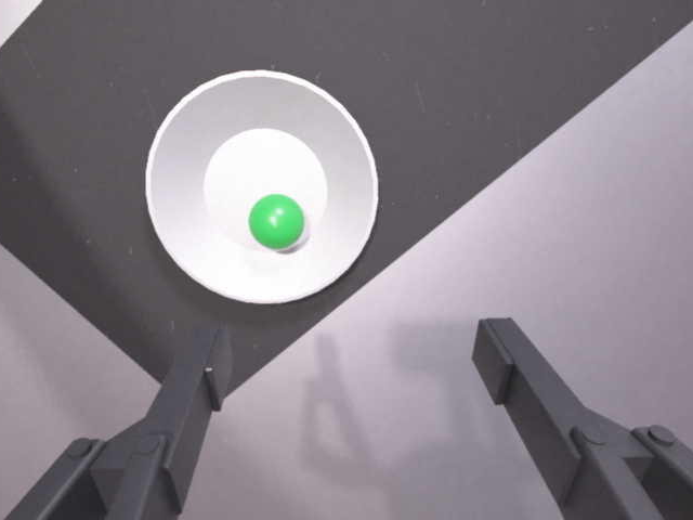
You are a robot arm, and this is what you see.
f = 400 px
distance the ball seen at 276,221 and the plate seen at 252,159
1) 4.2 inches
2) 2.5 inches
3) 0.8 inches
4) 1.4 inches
2) 2.5 inches
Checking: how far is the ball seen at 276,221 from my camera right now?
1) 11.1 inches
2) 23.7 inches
1) 11.1 inches
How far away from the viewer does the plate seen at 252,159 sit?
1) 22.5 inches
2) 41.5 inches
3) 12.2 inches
3) 12.2 inches
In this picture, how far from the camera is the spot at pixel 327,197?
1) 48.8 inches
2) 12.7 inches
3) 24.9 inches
2) 12.7 inches
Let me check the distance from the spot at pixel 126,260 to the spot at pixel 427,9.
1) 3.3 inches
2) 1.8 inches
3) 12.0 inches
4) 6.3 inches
3) 12.0 inches
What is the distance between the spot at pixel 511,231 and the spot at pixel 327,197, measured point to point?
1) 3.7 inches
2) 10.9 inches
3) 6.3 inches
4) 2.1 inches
3) 6.3 inches
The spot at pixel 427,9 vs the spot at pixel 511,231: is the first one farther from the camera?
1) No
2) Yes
1) No
